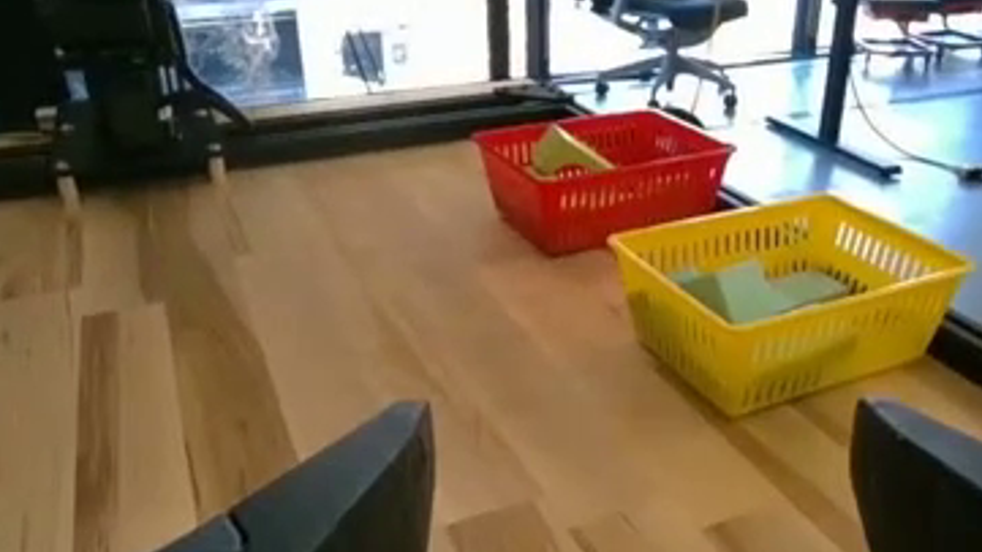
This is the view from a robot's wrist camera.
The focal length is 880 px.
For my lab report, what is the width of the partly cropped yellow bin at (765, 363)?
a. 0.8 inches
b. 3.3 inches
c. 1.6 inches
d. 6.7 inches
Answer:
d. 6.7 inches
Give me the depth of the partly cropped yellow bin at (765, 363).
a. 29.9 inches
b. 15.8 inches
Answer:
b. 15.8 inches
